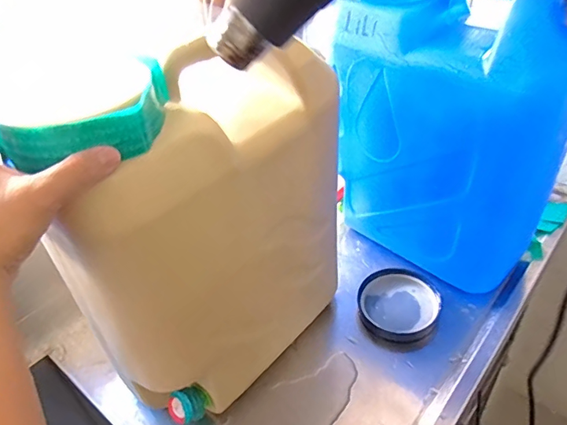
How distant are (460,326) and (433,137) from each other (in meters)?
0.282

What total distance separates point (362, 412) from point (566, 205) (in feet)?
1.805

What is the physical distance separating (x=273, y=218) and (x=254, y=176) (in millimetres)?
54

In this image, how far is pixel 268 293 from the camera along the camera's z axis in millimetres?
512

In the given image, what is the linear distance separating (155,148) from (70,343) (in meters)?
0.470

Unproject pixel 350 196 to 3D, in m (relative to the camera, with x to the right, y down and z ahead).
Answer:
(0.112, -0.027, 0.770)

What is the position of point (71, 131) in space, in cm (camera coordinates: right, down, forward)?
(-14.3, -5.5, 32.0)

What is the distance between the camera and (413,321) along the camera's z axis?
664 mm

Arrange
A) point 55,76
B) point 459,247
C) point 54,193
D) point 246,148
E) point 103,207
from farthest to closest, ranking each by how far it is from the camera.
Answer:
1. point 55,76
2. point 459,247
3. point 246,148
4. point 103,207
5. point 54,193

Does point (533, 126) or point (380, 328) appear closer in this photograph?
point (533, 126)

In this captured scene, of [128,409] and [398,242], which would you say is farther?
[398,242]

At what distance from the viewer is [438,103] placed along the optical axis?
557mm

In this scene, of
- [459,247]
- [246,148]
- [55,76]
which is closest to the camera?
[246,148]

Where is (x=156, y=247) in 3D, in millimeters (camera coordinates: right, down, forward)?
(-100, 28, 370)

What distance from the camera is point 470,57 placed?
529mm

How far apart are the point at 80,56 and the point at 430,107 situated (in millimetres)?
954

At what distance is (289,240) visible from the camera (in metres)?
0.508

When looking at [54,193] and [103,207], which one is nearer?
[54,193]

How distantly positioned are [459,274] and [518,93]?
0.291 m

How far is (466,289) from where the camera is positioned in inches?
27.24

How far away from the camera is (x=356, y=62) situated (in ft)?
2.022

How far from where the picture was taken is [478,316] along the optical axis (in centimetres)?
67.4

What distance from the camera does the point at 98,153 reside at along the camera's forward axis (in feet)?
1.075
